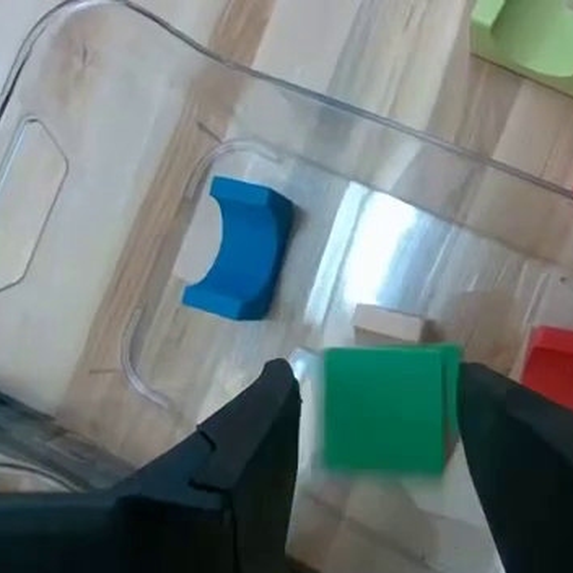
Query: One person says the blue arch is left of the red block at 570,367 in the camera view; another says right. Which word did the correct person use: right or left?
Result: Left
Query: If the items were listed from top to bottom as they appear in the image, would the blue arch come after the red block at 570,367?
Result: No
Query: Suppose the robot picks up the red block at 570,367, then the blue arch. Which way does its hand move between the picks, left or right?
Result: Left
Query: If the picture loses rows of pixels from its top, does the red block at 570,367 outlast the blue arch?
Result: Yes
